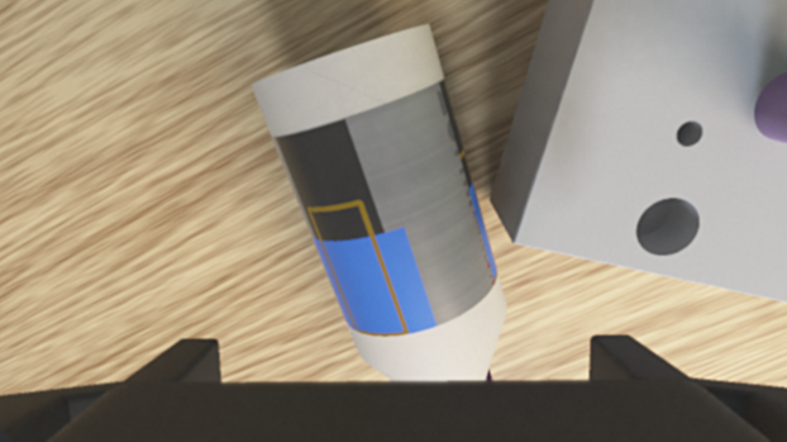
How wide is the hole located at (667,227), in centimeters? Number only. 2
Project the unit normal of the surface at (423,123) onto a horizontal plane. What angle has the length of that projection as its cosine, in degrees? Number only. 49
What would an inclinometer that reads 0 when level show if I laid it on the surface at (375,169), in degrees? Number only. 5
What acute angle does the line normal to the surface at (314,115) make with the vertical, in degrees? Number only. 18
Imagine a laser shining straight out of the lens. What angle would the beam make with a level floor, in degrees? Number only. 70
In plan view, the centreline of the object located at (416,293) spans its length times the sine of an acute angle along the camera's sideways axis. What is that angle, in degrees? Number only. 22
